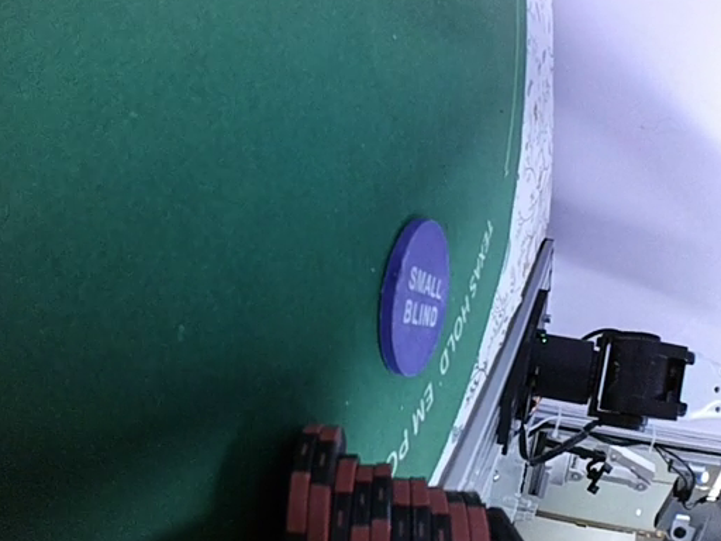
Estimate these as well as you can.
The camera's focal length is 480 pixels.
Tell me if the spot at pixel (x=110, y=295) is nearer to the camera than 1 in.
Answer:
no
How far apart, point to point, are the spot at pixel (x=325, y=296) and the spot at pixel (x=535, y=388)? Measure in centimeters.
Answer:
~38 cm
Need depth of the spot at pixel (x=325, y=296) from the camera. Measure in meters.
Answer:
~0.10 m
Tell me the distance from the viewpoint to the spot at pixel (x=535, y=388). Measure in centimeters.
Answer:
~42 cm
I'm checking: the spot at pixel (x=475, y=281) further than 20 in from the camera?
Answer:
no
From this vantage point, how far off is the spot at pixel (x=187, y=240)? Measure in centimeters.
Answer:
~6 cm
